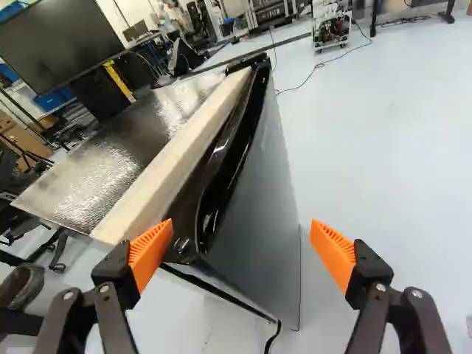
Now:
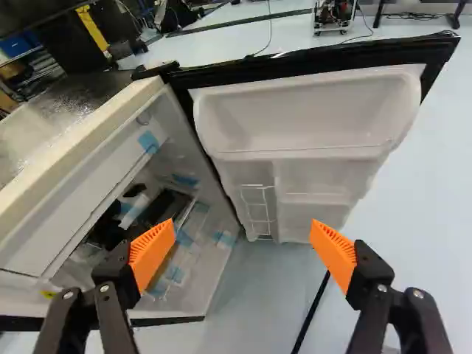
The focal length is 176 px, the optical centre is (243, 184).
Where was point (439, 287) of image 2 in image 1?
out of view
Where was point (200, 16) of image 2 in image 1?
[206, 58]
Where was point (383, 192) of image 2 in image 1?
[431, 174]
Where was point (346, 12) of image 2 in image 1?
[343, 28]
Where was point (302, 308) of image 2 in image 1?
hidden
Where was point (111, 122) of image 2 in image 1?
[232, 97]
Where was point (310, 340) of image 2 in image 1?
hidden
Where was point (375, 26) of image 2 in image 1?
[372, 35]
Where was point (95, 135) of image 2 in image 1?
[226, 105]
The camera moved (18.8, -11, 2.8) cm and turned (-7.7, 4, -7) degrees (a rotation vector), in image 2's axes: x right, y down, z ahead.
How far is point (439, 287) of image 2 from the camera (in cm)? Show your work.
Same point in image 1: out of view, so can't triangulate
Depth ≈ 68.7 cm
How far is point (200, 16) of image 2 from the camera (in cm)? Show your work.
Same point in image 1: (206, 58)
Lens distortion: small
Corrected for the turn = (206, 58) rotated by (7.7, -4, 7) degrees = (207, 11)
Disparity in x = 207 - 200 = 7 px, too small to triangulate
Depth ≈ 437.1 cm
